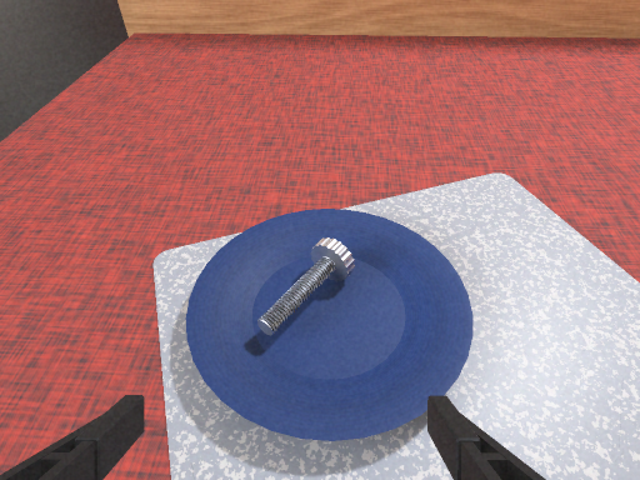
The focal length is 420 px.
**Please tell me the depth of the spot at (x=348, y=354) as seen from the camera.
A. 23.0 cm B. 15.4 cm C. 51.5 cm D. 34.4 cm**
A

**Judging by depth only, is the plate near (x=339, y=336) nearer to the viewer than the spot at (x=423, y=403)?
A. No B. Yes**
A

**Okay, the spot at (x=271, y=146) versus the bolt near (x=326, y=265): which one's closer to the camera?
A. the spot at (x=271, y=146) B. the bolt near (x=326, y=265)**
B

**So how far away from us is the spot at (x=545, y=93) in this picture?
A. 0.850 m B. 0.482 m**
B

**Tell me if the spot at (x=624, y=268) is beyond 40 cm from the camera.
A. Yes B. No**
B

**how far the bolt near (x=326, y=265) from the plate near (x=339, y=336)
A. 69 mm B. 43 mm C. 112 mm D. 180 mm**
B

